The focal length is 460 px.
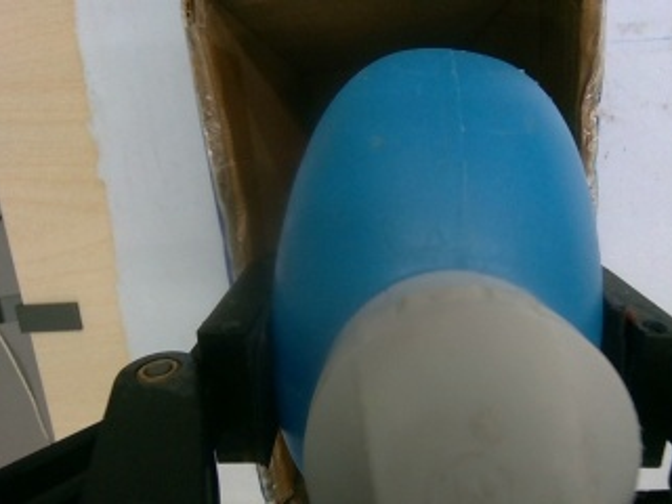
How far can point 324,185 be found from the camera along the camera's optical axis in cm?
7.5

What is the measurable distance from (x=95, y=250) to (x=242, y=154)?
24.0 cm

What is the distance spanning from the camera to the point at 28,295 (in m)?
0.343

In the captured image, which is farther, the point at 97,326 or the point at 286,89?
the point at 97,326

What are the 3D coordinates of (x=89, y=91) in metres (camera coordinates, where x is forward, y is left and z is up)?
(0.296, 0.152, 0.100)

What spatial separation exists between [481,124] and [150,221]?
27.6cm

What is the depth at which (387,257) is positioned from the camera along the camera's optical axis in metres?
0.068

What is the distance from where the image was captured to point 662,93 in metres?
0.250

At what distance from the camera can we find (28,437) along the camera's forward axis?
1183 mm

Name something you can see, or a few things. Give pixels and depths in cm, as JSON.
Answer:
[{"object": "blue bottle", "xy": [444, 198], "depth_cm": 6.8}, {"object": "pale grey cap", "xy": [471, 400], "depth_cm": 4.9}, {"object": "cardboard box", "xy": [234, 158], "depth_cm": 12.6}]

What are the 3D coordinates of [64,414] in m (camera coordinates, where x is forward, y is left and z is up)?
(0.360, 0.203, -0.122)

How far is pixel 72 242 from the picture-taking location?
330 millimetres

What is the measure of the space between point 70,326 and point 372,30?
0.977 feet

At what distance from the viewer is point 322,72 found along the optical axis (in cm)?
23.8

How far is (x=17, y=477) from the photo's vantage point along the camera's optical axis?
0.211 feet

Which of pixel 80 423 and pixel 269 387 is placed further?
pixel 80 423

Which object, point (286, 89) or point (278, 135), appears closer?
point (278, 135)

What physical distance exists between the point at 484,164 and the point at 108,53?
0.962 ft
